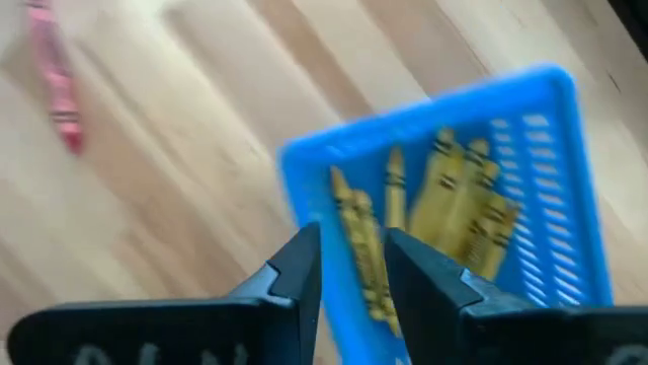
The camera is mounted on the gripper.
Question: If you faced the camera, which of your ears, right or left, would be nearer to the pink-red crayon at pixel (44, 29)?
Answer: right

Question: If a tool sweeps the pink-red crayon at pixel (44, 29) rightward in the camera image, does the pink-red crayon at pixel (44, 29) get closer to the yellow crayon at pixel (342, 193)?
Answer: yes

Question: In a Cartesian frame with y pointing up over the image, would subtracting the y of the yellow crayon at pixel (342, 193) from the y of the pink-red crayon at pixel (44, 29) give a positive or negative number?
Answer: positive

